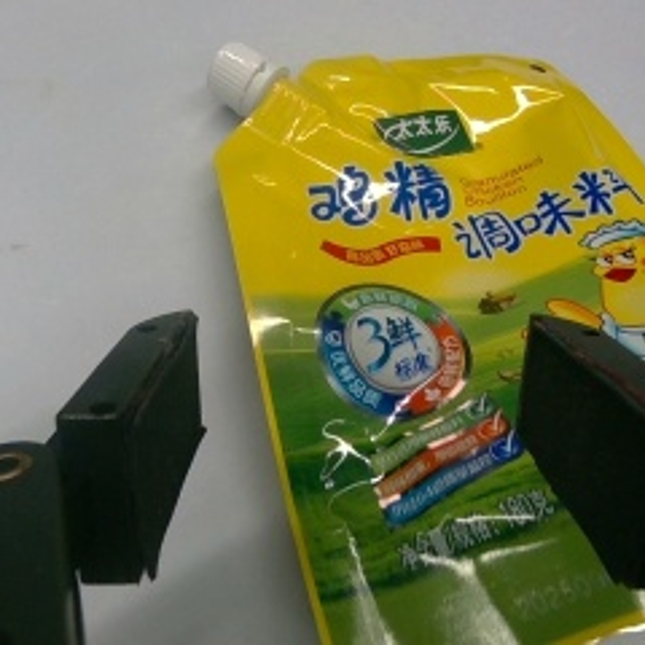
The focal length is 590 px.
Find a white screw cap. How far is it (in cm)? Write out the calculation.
Pixel: (245, 73)
Edges: (218, 52), (264, 94)
Apparent span = √((264 - 218)² + (94 - 52)²) = 62 px
True span ≈ 2.2 cm
Depth = focal length · true span / apparent span = 590 · 2.2 / 62 = 20.9 cm
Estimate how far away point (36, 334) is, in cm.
16.2
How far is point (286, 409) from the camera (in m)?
0.140
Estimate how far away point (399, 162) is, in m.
0.192
